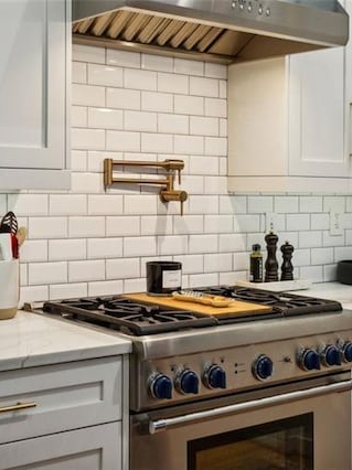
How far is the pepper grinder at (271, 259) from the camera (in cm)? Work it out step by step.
Opposite edges: (271, 231), (271, 282)
Real size ~ 21.6 cm
Apparent size = 282 - 231 = 51 px
Focal length ~ 770 px
Distance = focal length * real size / apparent size = 770 * 21.6 / 51 = 326.1 cm
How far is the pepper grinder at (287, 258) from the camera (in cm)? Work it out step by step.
Opposite edges: (287, 240), (287, 280)
Real size ~ 17.2 cm
Apparent size = 280 - 240 = 40 px
Distance = focal length * real size / apparent size = 770 * 17.2 / 40 = 331.1 cm
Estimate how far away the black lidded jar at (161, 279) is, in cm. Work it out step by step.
Opposite edges: (146, 277), (182, 277)
Real size ~ 13.0 cm
Apparent size = 182 - 146 = 36 px
Distance = focal length * real size / apparent size = 770 * 13.0 / 36 = 278.1 cm
